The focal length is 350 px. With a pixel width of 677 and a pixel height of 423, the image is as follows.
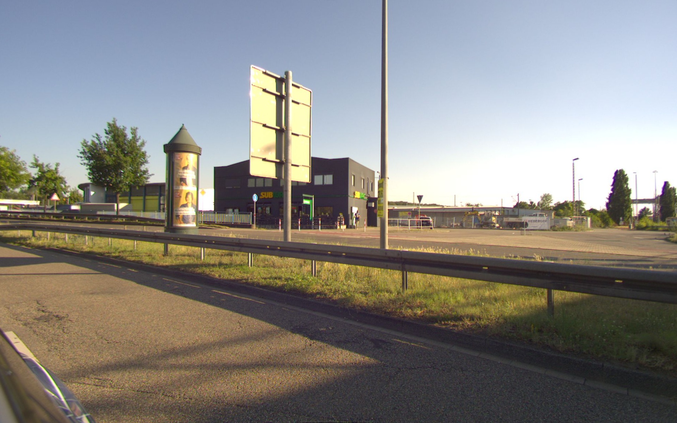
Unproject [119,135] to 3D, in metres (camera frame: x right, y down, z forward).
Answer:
(-20.81, -7.12, 34.28)

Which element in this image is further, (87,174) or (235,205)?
(235,205)

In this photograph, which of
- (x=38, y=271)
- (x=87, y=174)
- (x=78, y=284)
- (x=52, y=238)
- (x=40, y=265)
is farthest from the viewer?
(x=87, y=174)

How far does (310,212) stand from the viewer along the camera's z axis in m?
35.0

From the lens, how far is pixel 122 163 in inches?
1322

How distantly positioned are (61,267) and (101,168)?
95.2 feet

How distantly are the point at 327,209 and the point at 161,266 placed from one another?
120 ft

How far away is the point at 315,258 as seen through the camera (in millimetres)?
6310

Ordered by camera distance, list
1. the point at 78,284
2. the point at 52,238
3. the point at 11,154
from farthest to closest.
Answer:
the point at 11,154
the point at 52,238
the point at 78,284

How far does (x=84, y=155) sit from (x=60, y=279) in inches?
1279

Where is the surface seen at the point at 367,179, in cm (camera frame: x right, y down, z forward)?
(433, -367, 4391)

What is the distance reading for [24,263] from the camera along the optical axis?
34.7 ft

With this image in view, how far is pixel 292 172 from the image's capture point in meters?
11.1

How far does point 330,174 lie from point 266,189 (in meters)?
8.18

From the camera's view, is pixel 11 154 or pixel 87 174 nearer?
pixel 11 154

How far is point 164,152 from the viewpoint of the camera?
1687 cm

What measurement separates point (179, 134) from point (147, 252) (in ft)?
23.9

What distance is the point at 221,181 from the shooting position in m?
43.5

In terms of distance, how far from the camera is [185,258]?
9.84 metres

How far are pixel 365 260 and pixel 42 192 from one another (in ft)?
161

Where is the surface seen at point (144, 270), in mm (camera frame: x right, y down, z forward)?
(-4791, 1493, 8914)

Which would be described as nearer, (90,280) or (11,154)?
(90,280)

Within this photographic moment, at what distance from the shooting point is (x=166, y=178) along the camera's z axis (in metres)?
16.6
